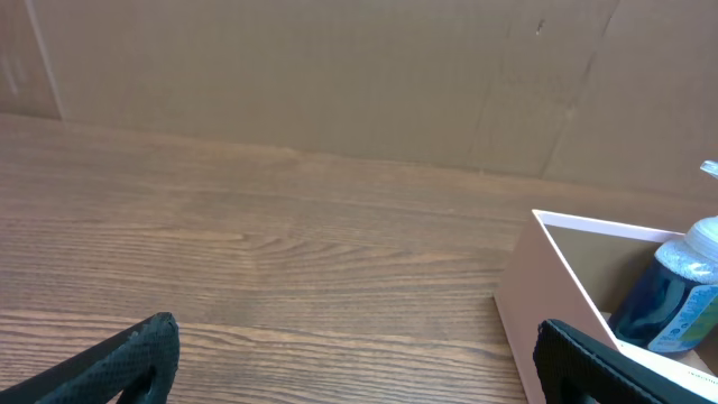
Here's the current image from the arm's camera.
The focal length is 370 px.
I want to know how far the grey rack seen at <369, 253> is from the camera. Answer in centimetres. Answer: There isn't a grey rack in this view.
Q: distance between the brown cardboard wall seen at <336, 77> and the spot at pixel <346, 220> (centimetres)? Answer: approx 23.5 centimetres
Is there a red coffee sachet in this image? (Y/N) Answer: N.
